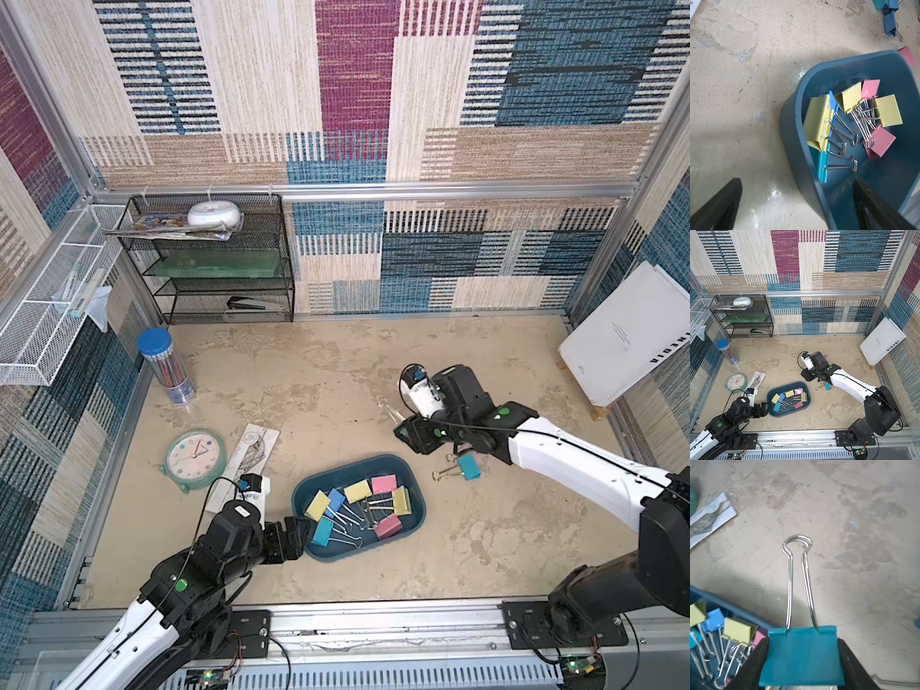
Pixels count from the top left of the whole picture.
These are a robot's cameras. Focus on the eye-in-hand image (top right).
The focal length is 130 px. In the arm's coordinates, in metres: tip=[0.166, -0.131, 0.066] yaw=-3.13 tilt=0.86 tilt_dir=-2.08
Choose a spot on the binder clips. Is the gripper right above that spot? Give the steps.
Binder clips: pixel (817, 121)
Spot straight below the gripper: (777, 172)
Error right in the image ≈ 0.028 m
Error up in the image ≈ 0.050 m
Image right, in the arm's axes = (cos(yaw), sin(yaw)) = (cos(-3.13), sin(-3.13)) = (-1.000, -0.012)
Image up, in the arm's axes = (-sin(yaw), cos(yaw)) = (0.012, -1.000)
Move = error right · image right + error up · image up = 0.028 · (-1.000, -0.012) + 0.050 · (0.012, -1.000) = (-0.027, -0.050) m
Target = tip + move = (0.166, -0.131) + (-0.027, -0.050) = (0.139, -0.181) m
Length of the move = √((-0.027)² + (-0.050)²) = 0.057 m
Lined up (within 0.02 m)? 0.057 ≥ 0.02, so no
